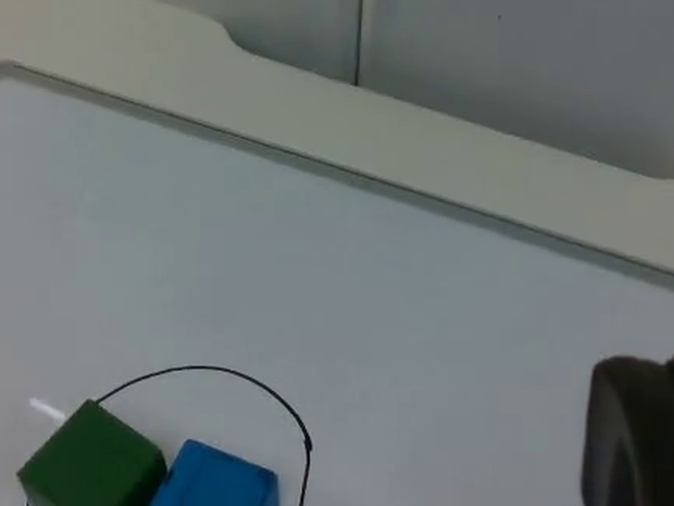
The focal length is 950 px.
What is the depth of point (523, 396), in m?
0.54
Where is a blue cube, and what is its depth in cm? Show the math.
Location: (210, 481)
Edges: (167, 477), (276, 477)
Apparent size = 276 - 167 = 109 px
Actual size ≈ 5.1 cm
Depth = focal length × actual size / apparent size = 950 × 5.1 / 109 = 44.4 cm
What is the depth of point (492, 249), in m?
0.62
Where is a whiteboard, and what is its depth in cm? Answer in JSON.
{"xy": [69, 240], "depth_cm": 62.6}
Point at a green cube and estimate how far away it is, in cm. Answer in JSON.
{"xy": [97, 466], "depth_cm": 45.6}
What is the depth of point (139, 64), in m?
0.77
